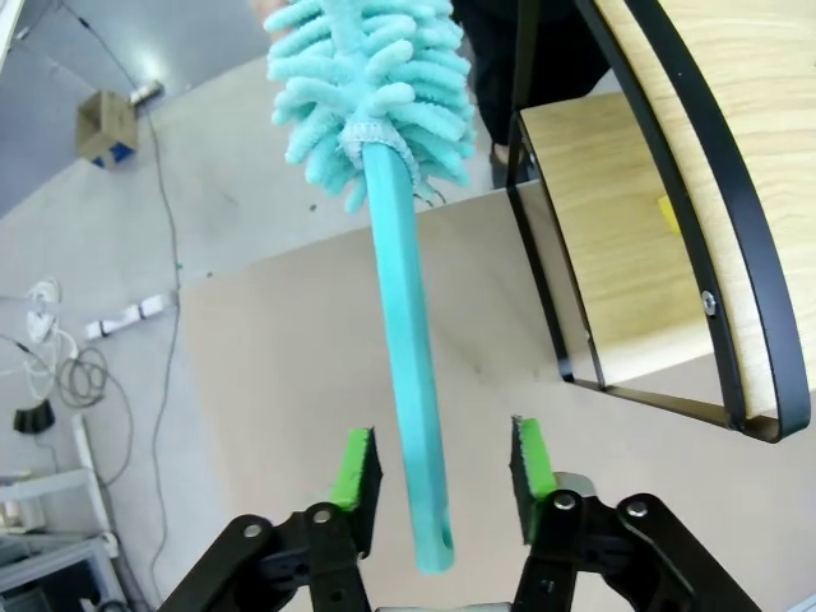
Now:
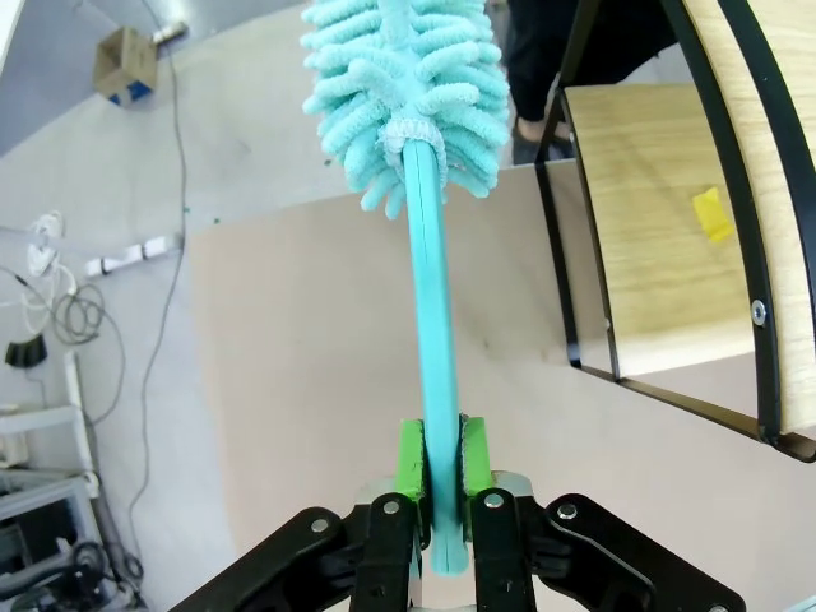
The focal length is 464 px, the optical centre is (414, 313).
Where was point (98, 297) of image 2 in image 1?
[101, 359]
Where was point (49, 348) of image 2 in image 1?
[56, 413]
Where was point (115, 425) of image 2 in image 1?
[129, 484]
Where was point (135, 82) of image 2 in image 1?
[117, 144]
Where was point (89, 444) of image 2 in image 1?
[105, 505]
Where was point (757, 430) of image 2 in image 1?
[725, 418]
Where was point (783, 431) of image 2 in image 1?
[749, 416]
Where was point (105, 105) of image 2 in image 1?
[89, 169]
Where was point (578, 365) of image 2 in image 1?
[570, 379]
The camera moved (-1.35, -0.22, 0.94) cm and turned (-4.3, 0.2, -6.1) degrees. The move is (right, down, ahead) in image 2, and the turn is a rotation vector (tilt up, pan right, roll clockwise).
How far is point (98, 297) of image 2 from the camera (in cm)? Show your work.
Same point in image 1: (101, 359)
Lens distortion: too large to triangulate
Depth by eye ≈ 151.5 cm
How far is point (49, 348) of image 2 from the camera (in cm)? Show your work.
Same point in image 1: (56, 413)
Lens distortion: too large to triangulate
Depth by eye ≈ 155.0 cm
